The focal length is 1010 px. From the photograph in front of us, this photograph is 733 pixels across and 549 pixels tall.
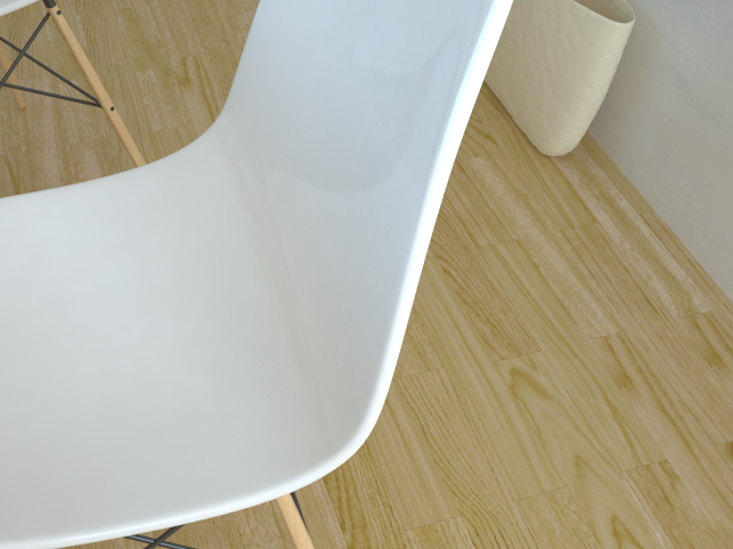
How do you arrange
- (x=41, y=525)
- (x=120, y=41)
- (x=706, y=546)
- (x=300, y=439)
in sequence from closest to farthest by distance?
(x=41, y=525) → (x=300, y=439) → (x=706, y=546) → (x=120, y=41)

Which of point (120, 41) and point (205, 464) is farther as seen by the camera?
point (120, 41)

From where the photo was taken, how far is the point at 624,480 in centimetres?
138

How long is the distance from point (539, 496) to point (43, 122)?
1126mm

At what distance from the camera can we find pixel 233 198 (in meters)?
1.00

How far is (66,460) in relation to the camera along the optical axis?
0.80m

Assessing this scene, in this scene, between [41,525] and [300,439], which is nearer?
[41,525]

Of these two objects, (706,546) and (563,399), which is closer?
(706,546)

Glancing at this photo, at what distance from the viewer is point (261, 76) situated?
95cm

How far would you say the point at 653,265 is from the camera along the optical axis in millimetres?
1677

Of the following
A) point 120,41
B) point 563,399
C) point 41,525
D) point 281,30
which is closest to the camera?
point 41,525

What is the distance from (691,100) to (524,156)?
34 cm

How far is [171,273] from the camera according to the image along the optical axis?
96cm

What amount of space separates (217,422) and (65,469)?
125mm

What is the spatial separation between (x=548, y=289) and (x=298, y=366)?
0.84 metres

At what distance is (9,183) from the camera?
172 cm

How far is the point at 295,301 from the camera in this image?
90cm

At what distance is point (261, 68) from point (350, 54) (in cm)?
15

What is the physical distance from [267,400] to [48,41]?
1.46 metres

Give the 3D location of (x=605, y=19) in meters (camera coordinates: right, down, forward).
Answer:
(0.38, -0.41, 1.60)

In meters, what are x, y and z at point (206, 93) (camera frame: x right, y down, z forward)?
(-0.31, -0.35, 1.95)

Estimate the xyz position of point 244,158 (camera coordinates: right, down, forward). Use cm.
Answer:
(-12, -12, 100)

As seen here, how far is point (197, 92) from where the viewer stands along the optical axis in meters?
1.95
